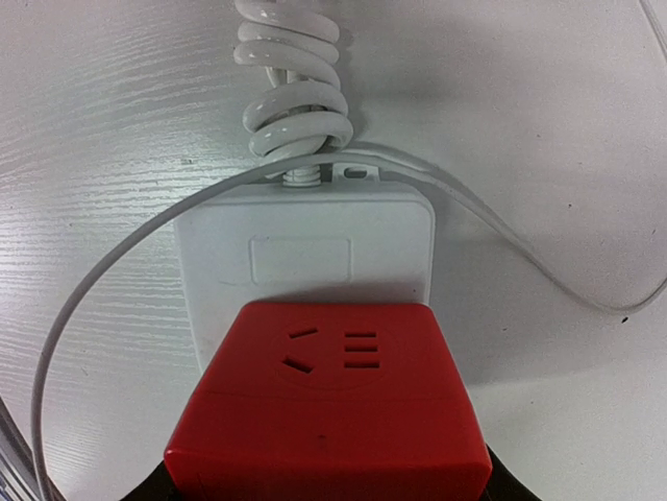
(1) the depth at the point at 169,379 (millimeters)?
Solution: 151 mm
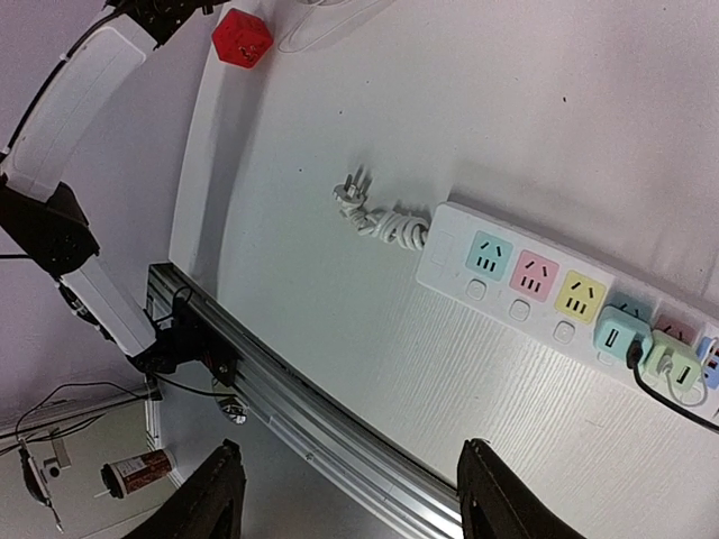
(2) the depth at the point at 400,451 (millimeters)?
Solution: 419 mm
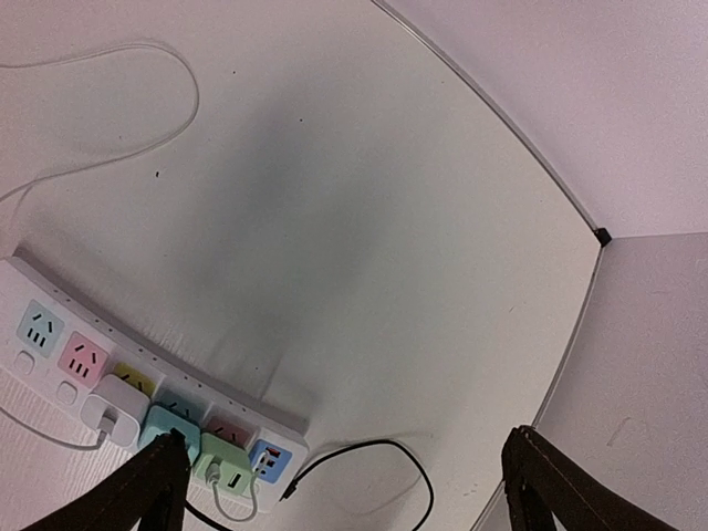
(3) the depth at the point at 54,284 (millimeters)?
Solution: 246 mm
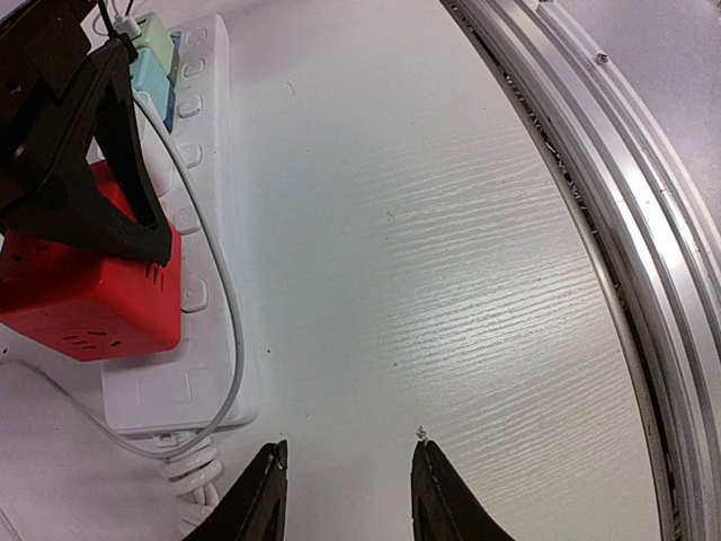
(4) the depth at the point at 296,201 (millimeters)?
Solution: 222 mm
